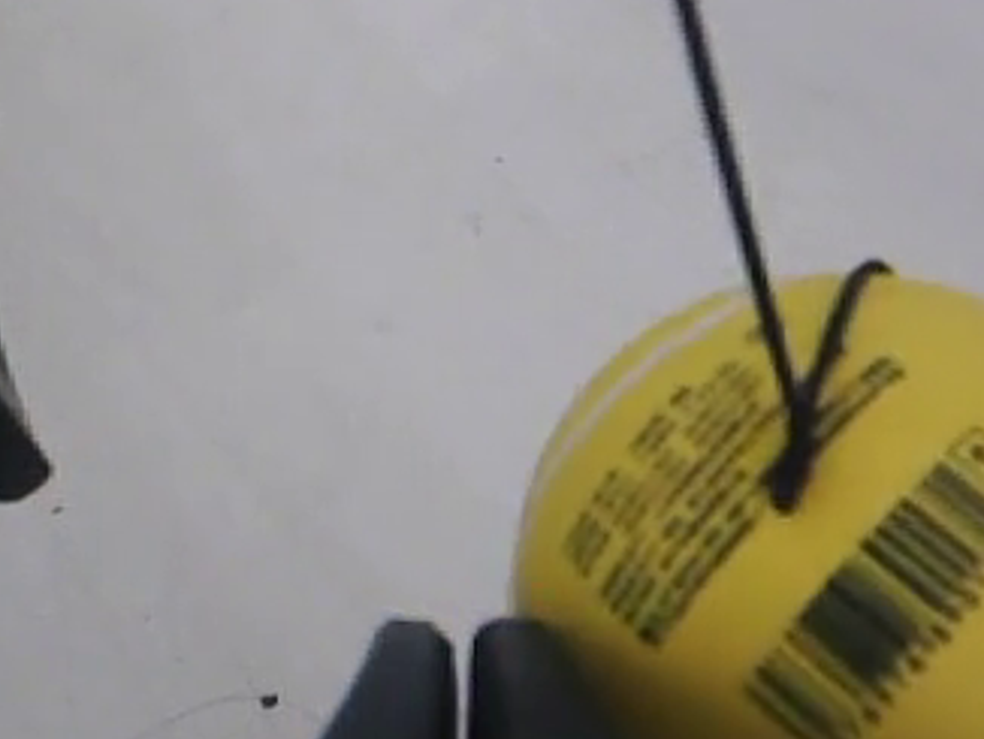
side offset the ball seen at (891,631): right 2.9 centimetres
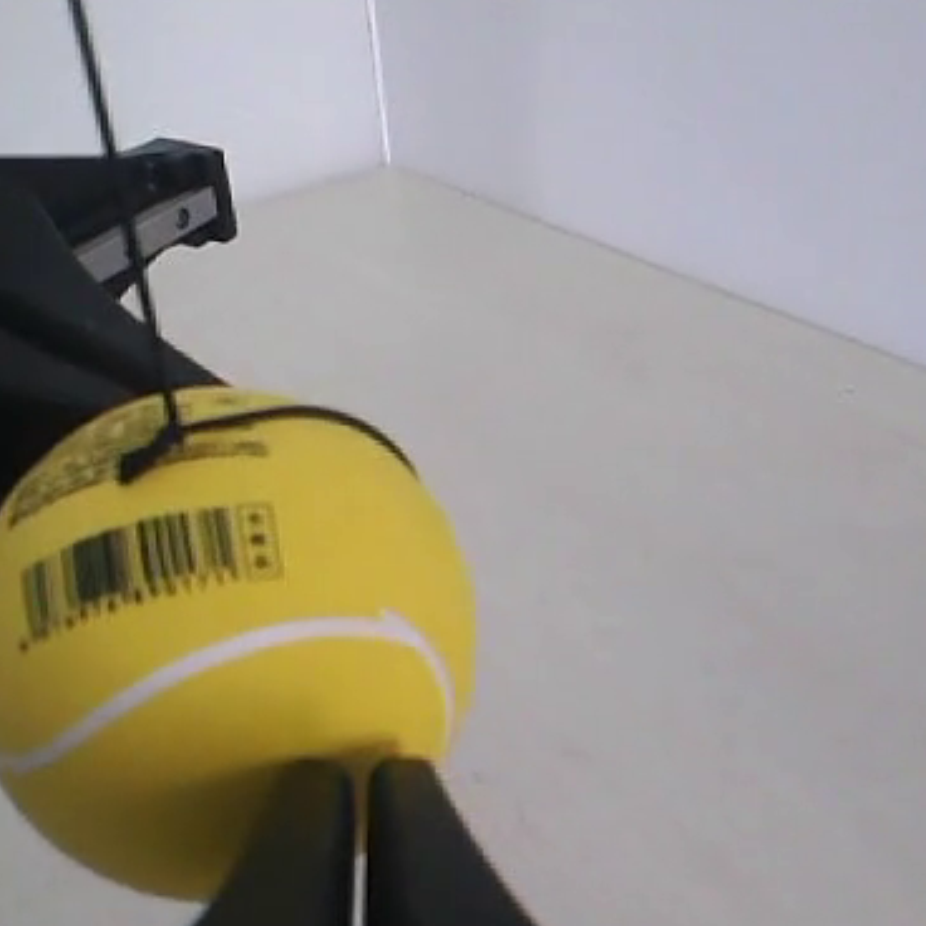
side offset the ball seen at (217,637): left 1.3 centimetres
